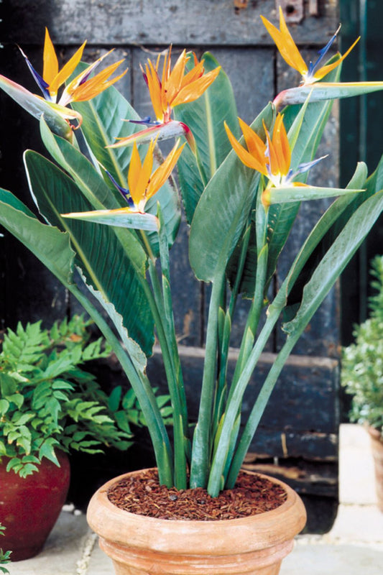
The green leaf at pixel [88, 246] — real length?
0.42 metres
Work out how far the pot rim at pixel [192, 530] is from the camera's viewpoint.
1.75 metres
